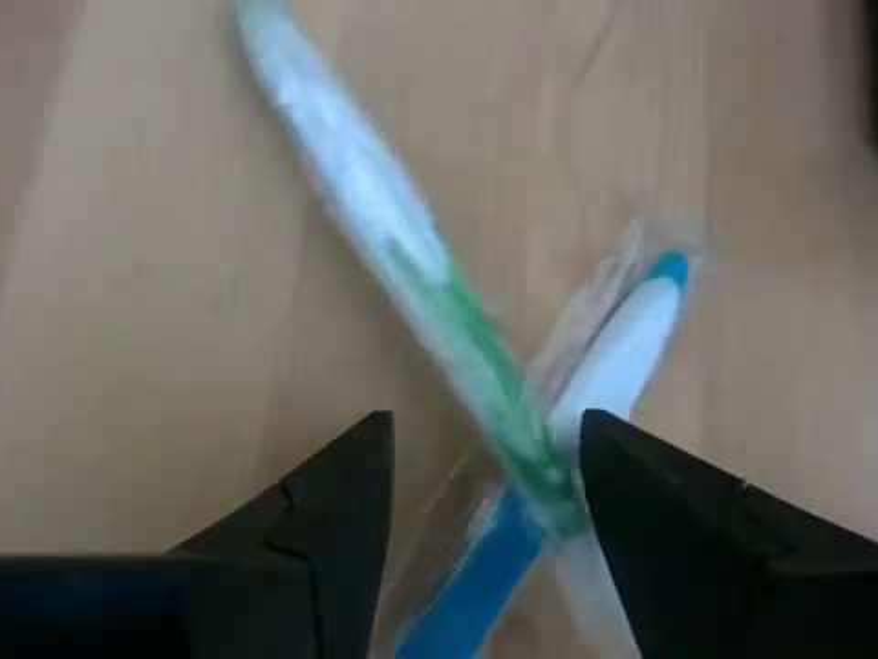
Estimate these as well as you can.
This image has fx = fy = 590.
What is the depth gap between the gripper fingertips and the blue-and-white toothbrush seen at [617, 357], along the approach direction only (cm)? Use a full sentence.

The forward distance from the fingertips along the gripper's pointing direction to the blue-and-white toothbrush seen at [617, 357] is 1.5 centimeters.

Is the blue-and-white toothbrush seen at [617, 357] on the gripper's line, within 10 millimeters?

no

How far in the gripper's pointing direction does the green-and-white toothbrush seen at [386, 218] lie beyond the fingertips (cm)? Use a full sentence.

The remaining forward travel before the fingers are even with the green-and-white toothbrush seen at [386, 218] is 0.9 centimeters.

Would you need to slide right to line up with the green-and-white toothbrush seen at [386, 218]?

no

